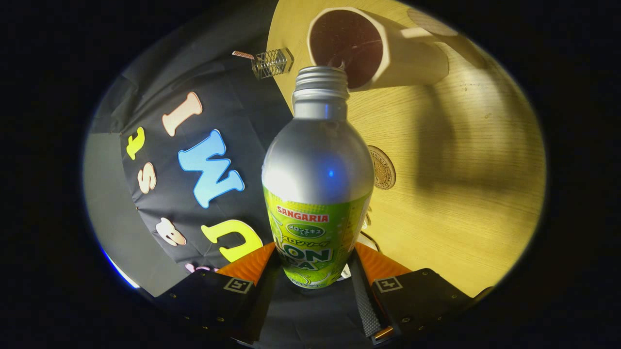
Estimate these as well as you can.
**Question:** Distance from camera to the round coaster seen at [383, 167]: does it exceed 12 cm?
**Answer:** Yes.

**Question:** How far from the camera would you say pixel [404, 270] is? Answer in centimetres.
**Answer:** 8.2 cm.

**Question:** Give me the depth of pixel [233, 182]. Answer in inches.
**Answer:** 26.8 in.

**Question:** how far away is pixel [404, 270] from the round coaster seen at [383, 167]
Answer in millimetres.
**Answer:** 256 mm.

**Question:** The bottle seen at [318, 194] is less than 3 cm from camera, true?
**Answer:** No.

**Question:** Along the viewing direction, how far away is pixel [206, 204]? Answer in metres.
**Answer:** 0.672 m.

